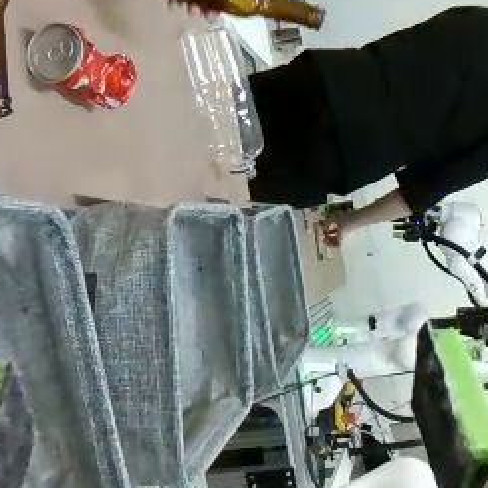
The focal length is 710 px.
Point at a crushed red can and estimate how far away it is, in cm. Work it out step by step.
Location: (62, 60)
Opposite edges: (70, 92), (90, 42)
Apparent size = sqrt((90 - 70)**2 + (92 - 42)**2) = 54 px
True size ~ 4.6 cm
Distance from the camera = focal length * true size / apparent size = 710 * 4.6 / 54 = 60.5 cm
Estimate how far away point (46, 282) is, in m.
0.453
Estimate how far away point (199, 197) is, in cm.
96.9
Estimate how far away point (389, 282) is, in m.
3.837
